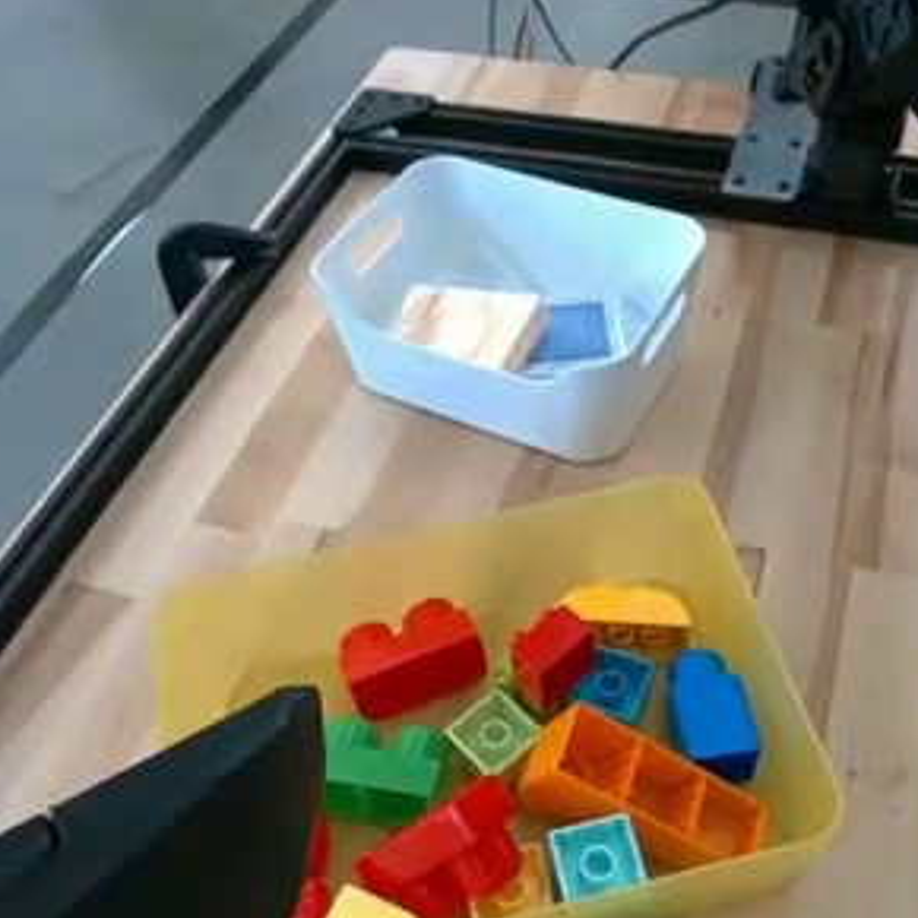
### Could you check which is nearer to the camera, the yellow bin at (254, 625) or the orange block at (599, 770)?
The orange block

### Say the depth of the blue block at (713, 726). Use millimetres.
About 439 millimetres

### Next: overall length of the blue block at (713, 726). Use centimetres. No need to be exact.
About 6 centimetres

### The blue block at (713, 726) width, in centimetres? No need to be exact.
About 4 centimetres

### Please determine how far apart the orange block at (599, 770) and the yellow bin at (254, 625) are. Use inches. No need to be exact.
About 7 inches

